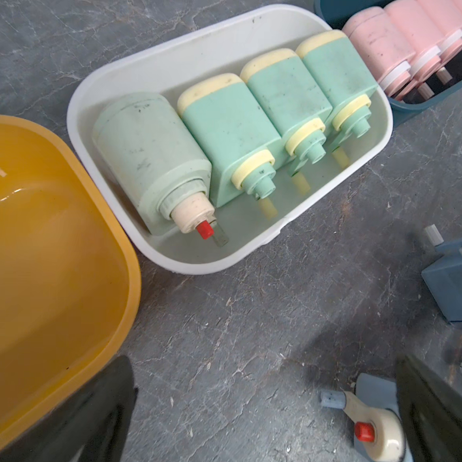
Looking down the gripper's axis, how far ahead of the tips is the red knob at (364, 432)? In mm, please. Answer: 27mm
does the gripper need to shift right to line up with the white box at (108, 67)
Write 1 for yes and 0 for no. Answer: 0
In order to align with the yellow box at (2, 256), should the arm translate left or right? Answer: left
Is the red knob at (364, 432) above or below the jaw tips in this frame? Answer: below
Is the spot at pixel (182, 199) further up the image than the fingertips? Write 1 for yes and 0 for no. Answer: 1
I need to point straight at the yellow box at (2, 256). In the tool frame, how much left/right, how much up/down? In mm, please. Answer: 190mm left and 20mm down
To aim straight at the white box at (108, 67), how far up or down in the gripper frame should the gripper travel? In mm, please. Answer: 95mm up
